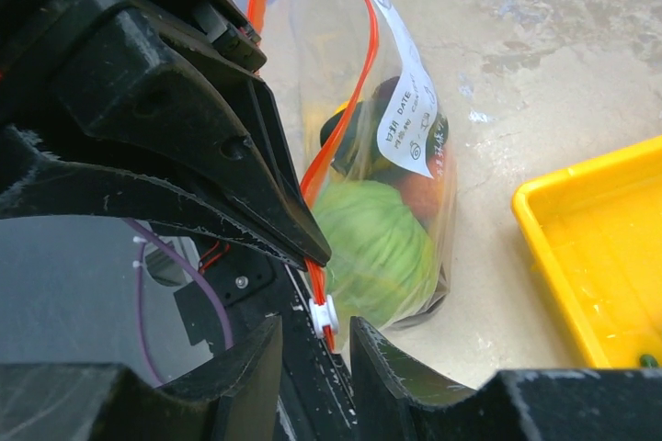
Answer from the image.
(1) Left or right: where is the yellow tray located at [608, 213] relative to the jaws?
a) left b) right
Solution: b
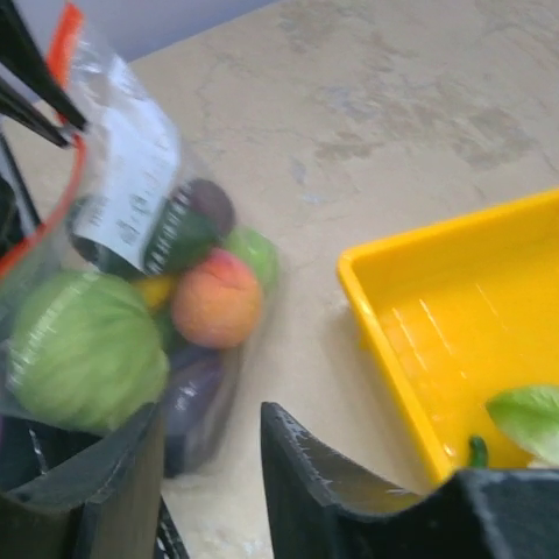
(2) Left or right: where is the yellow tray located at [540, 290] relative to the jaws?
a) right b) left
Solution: a
